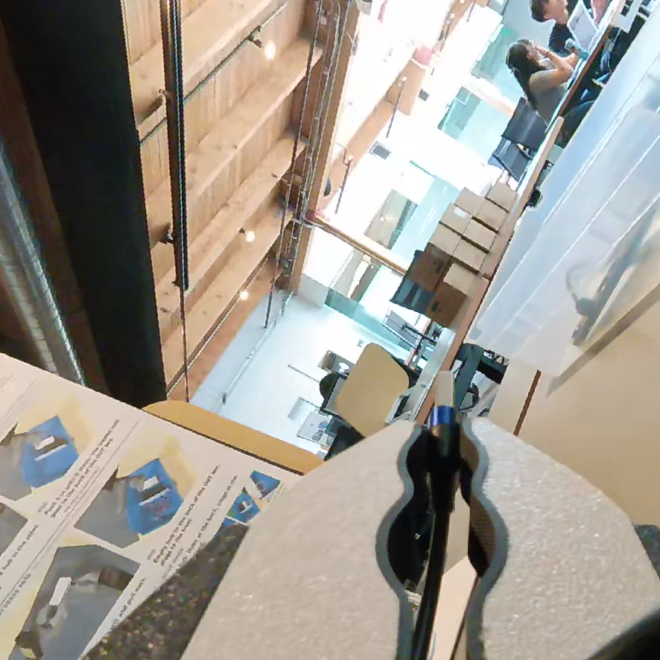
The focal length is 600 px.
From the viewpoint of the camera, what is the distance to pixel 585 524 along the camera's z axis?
83mm

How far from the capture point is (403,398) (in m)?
2.31

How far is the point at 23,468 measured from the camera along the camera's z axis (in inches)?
25.67

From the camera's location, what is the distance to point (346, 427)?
2.91m

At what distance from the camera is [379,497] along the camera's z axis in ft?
0.32

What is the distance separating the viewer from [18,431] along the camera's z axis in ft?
2.23
